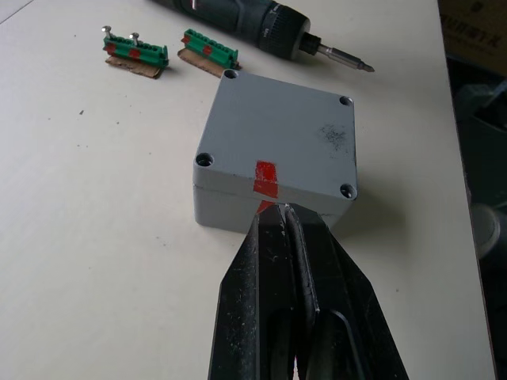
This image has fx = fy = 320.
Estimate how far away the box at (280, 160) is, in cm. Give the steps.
Actual size ≈ 7.5 cm
Edges: (199, 143), (356, 176)
Apparent size = √((356 − 199)² + (176 − 143)²) = 160 px
Distance = focal length × actual size ÷ apparent size = 320 × 7.5 ÷ 160 = 15.0 cm
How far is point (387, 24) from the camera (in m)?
0.346
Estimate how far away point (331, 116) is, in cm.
16.8
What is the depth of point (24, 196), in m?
0.176
